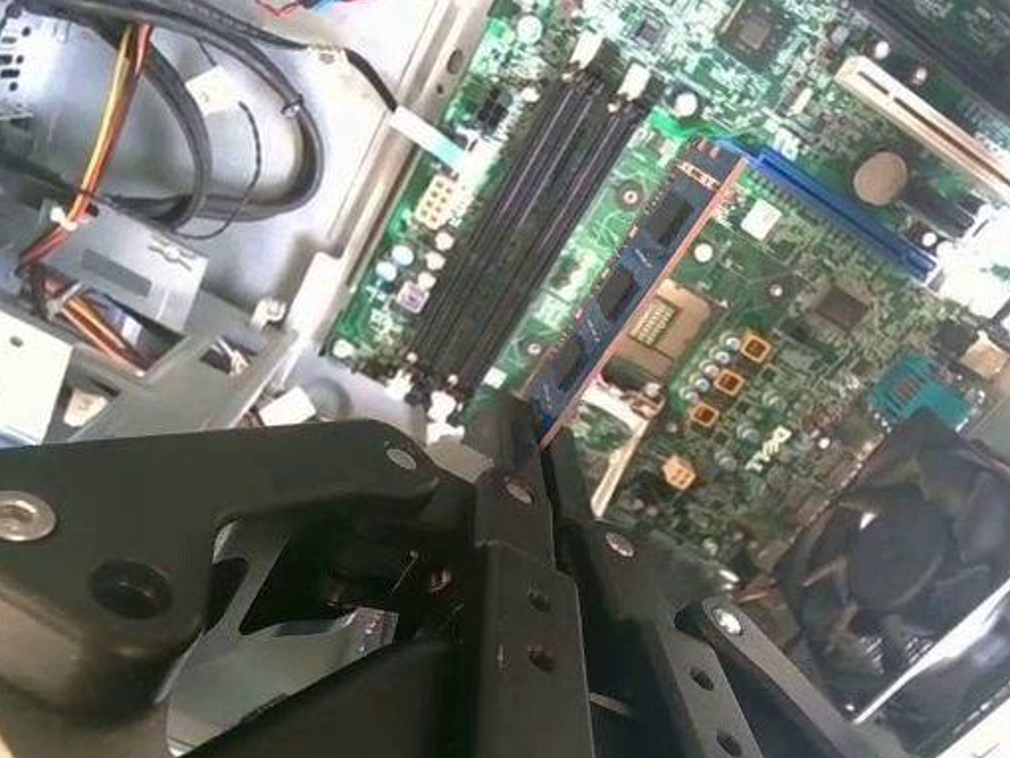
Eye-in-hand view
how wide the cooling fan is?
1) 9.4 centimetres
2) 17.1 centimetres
1
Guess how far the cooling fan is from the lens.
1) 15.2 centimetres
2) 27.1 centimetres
2
